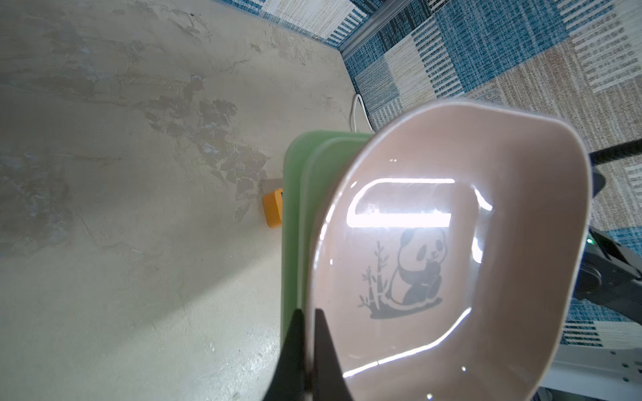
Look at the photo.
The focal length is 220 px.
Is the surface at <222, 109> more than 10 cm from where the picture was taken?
Yes
